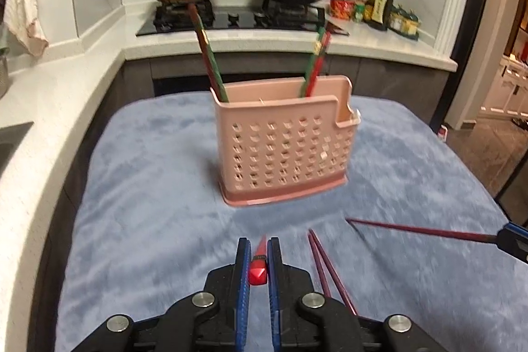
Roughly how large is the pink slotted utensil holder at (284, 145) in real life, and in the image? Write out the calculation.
True size ≈ 16.4 cm
Edges: (283, 78), (294, 198)
Size in pixels = √((294 - 283)² + (198 - 78)²) = 121 px
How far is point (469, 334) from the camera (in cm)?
22.8
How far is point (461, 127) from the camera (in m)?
2.17
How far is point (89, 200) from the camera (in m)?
0.37
